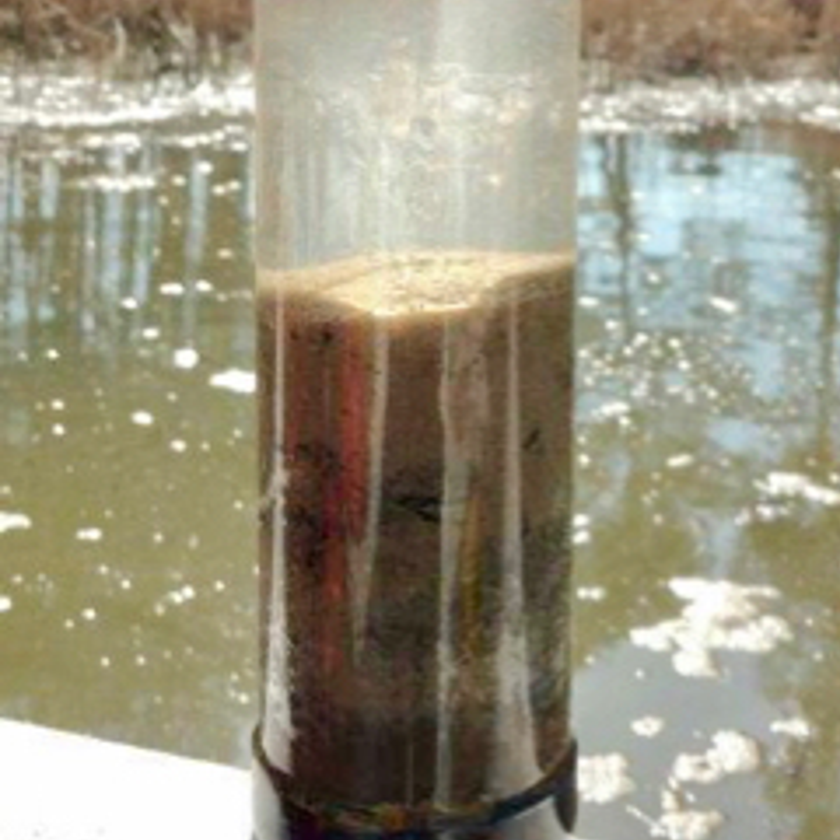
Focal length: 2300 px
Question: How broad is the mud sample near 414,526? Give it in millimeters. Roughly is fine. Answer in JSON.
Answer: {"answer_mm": 96}

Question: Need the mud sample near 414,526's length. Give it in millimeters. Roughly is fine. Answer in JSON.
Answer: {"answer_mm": 179}

